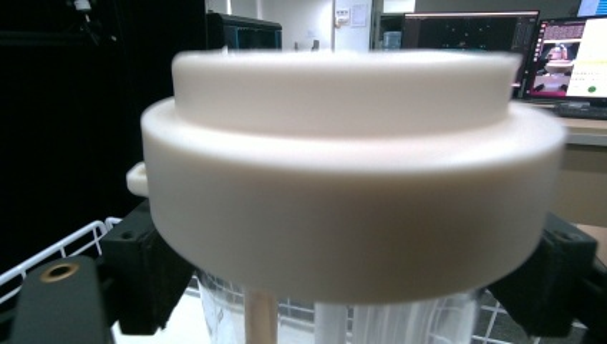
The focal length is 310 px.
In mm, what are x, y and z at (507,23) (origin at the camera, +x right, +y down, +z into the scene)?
(950, -687, 1434)

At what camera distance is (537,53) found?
1438 millimetres

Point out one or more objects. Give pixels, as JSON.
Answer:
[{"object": "clear container", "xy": [401, 318]}, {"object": "white lid", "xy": [350, 178]}]

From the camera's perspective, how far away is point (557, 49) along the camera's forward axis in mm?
1407

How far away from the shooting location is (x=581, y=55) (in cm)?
138.1

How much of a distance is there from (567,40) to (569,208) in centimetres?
75.0

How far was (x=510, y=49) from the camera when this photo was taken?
1470 millimetres

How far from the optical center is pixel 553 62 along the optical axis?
1.43m

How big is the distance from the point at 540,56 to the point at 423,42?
529mm

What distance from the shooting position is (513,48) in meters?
1.46

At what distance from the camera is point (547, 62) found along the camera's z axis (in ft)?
4.71

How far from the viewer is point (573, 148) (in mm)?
1175

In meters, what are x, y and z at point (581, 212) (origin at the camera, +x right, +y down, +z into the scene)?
(1.134, 0.167, 1.255)
